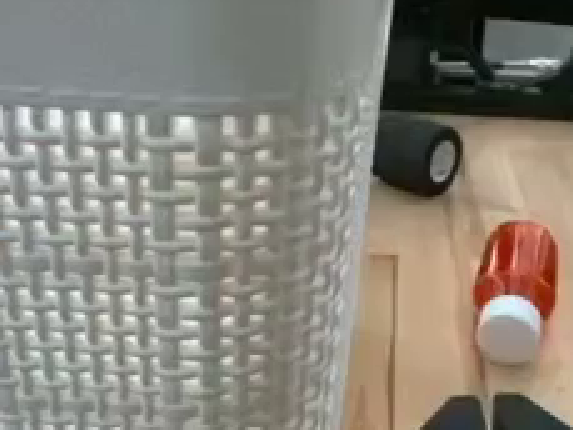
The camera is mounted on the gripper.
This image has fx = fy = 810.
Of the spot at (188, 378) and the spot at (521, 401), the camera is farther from the spot at (188, 378).
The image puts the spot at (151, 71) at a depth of 4.4 inches.
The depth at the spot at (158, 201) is 4.9 inches.
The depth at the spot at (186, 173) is 4.8 inches.
